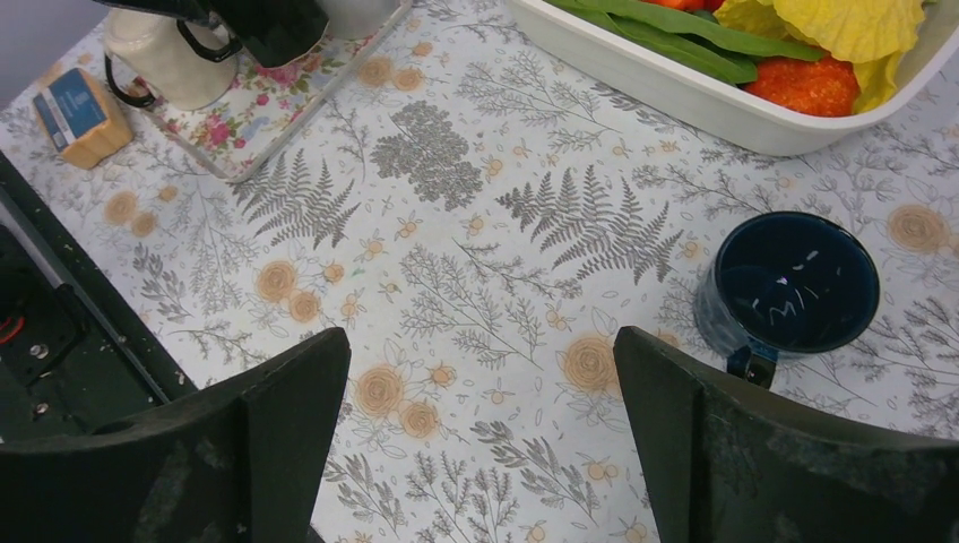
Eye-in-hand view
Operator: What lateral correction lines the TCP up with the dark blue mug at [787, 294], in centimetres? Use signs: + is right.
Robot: 23
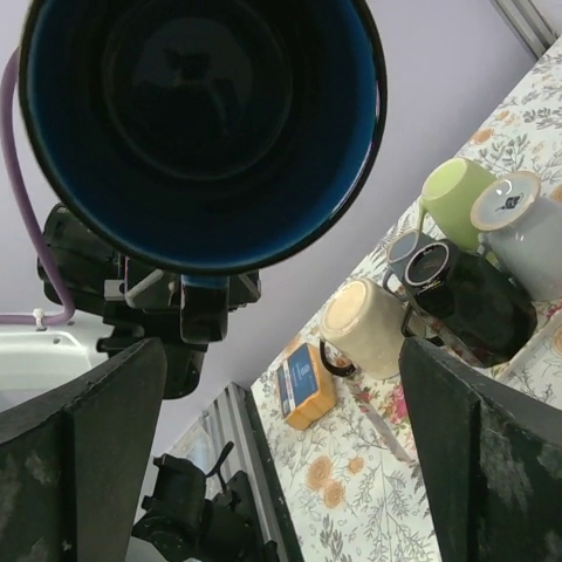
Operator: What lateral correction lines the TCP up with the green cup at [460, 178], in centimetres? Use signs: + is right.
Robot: 18
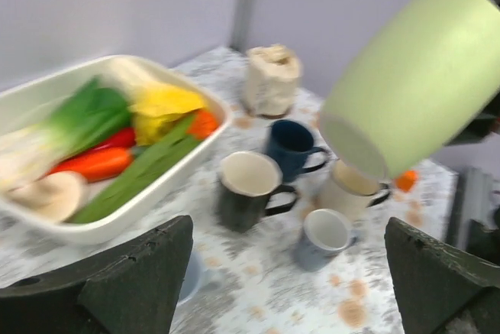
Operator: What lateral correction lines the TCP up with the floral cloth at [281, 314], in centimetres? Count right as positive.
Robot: -1
